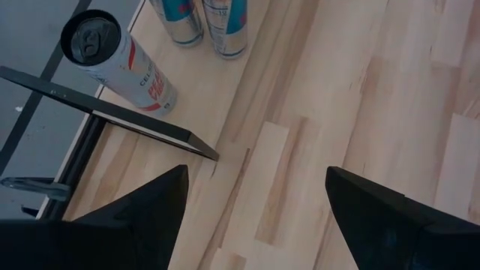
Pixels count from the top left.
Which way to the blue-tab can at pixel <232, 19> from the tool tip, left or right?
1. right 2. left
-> 2.
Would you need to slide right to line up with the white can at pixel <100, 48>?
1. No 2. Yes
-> 1.
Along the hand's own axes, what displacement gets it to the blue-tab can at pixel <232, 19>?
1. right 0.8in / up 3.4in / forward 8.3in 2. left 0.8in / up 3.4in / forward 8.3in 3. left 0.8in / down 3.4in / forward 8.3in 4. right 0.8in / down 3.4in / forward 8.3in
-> 2.
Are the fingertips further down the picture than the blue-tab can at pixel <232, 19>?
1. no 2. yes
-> 2.
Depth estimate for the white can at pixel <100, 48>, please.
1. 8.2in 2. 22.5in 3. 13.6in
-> 1.
